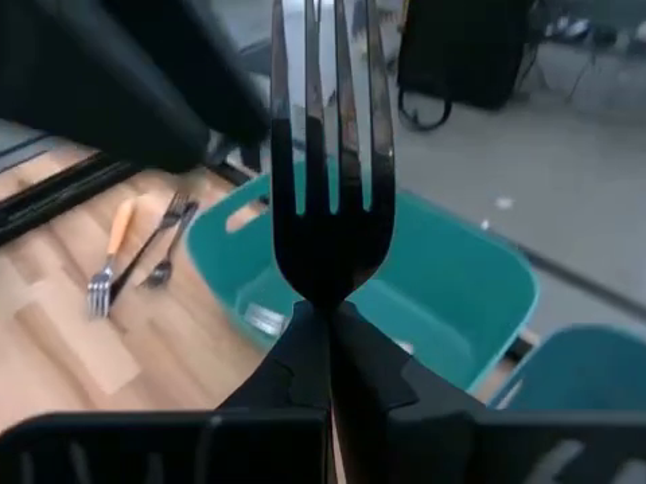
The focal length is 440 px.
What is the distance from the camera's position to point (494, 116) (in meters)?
2.38

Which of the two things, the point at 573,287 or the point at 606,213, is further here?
the point at 606,213

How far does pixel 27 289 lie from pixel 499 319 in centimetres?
52.4

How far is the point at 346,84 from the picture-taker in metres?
0.09

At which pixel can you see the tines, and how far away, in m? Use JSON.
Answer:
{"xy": [327, 292], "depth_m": 0.100}

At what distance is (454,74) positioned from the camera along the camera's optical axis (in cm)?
234.1

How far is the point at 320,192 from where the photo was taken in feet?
0.30

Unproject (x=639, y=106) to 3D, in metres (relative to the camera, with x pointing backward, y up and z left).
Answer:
(-2.409, 0.708, -1.650)

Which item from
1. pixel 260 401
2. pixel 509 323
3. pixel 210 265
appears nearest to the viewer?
pixel 260 401

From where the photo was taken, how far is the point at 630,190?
6.337ft

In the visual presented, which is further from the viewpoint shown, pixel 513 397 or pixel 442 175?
pixel 442 175

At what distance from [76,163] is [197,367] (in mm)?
458

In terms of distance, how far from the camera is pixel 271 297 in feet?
1.59

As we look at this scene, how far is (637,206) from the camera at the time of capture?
1862 mm

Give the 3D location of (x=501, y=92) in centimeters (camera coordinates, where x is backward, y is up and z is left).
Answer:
(-231.7, 77.1, -90.9)

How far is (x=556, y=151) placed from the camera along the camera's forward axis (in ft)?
7.05

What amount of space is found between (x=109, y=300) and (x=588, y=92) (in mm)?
2809

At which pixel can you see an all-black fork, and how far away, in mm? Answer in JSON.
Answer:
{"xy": [330, 256], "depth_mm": 97}

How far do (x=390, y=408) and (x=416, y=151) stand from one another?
2.20 metres
